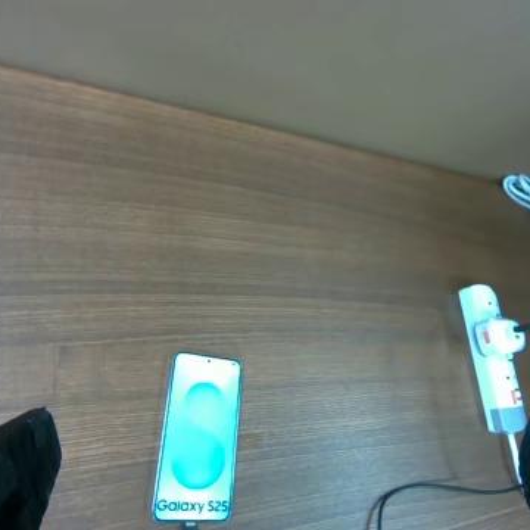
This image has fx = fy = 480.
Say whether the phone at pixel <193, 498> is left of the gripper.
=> Yes
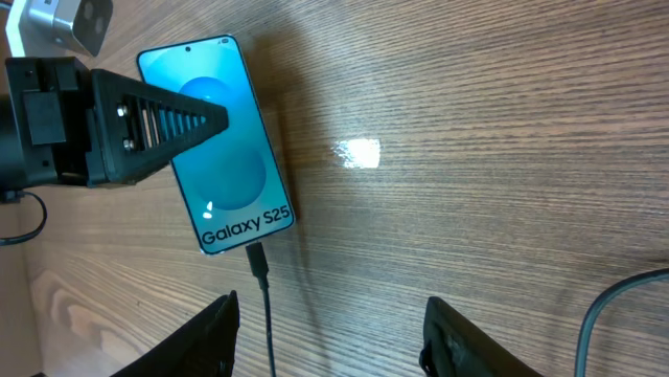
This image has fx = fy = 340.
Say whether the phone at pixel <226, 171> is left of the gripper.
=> Yes
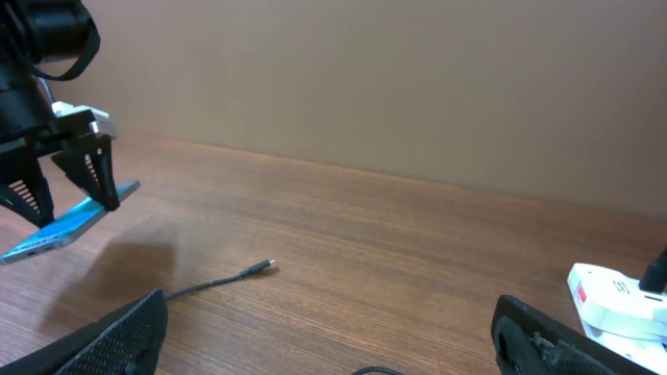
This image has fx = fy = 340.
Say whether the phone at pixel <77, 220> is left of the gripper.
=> Yes
